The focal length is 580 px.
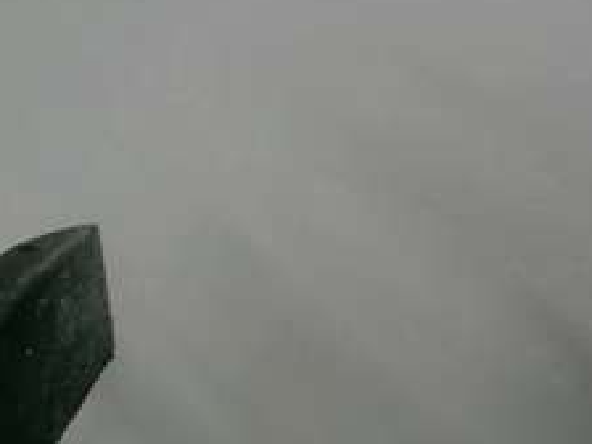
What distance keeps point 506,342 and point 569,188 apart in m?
0.040

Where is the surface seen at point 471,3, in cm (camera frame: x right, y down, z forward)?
(4.9, -6.1, 15.5)

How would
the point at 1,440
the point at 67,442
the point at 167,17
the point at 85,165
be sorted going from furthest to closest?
1. the point at 167,17
2. the point at 85,165
3. the point at 67,442
4. the point at 1,440

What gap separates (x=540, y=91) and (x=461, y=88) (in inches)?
0.78

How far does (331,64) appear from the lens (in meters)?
0.150

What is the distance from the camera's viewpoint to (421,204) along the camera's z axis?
5.03 inches

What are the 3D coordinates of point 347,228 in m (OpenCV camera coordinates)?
(0.012, 0.001, 0.128)

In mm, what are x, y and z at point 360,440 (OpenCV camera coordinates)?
(12, 41, 107)

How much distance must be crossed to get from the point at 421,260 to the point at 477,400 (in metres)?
0.031

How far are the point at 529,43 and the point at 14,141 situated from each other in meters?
0.135

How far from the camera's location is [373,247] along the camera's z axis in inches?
4.91

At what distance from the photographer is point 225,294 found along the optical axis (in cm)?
12.4

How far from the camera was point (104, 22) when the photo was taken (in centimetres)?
16.8

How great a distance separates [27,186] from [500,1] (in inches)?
5.22

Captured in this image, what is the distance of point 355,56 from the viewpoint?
150 mm

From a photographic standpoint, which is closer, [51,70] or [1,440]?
[1,440]

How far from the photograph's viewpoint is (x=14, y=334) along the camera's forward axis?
0.071m

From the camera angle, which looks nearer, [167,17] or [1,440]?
[1,440]

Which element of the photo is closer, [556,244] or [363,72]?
[556,244]

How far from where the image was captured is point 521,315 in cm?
11.3

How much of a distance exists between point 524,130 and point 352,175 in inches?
1.70

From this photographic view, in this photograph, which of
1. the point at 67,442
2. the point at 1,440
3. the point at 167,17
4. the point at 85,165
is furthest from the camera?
the point at 167,17

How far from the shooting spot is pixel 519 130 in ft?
0.439
